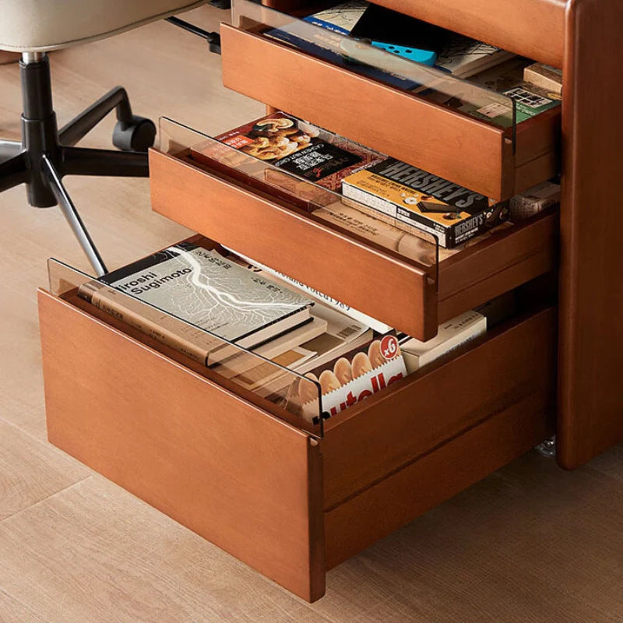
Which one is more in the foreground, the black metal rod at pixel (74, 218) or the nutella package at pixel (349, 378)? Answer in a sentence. Of the black metal rod at pixel (74, 218) and the nutella package at pixel (349, 378), the camera is closer to the nutella package.
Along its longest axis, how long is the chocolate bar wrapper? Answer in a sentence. The physical length of the chocolate bar wrapper comes to roughly 0.6ft.
